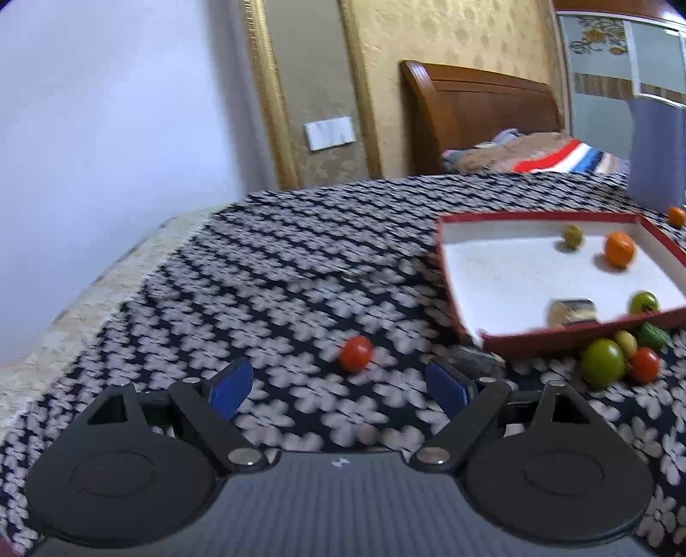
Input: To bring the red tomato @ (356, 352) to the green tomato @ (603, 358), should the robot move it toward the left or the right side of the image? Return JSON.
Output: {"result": "right"}
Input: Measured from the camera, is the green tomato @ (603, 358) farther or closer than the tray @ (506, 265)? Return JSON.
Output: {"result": "closer"}
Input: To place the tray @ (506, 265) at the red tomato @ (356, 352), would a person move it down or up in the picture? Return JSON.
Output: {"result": "down"}
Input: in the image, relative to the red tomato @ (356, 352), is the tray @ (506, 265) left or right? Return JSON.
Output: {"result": "right"}
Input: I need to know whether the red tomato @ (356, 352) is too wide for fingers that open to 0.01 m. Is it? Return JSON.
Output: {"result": true}
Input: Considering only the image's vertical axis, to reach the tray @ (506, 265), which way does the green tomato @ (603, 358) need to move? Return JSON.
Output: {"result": "up"}
